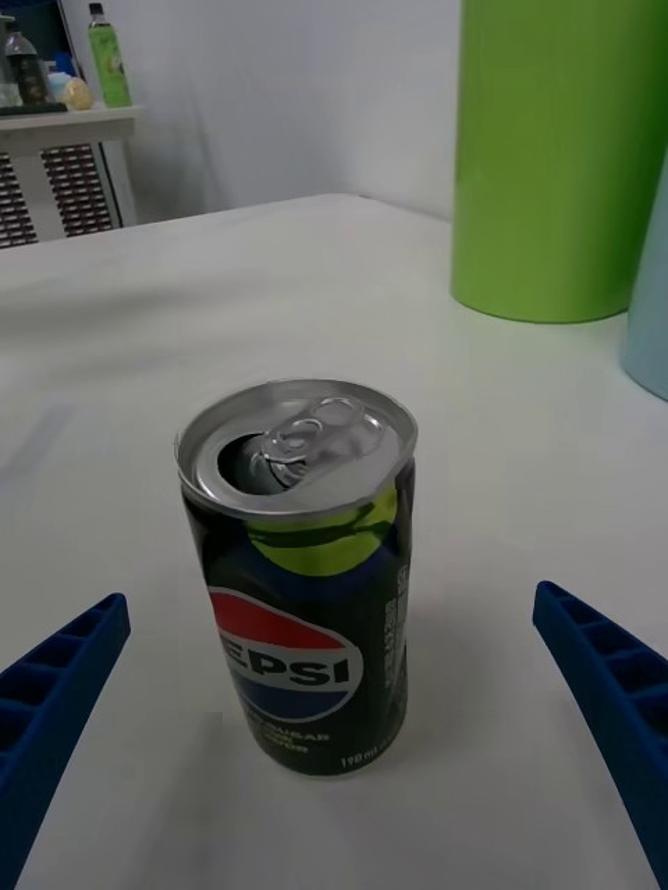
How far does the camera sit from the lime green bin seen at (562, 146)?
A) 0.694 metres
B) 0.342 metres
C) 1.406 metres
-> B)
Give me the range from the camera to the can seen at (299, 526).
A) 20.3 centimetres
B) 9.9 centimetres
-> B)
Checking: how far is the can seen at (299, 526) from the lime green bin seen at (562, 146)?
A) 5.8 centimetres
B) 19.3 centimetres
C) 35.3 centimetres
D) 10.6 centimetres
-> C)
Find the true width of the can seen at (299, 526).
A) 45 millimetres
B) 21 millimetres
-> A)
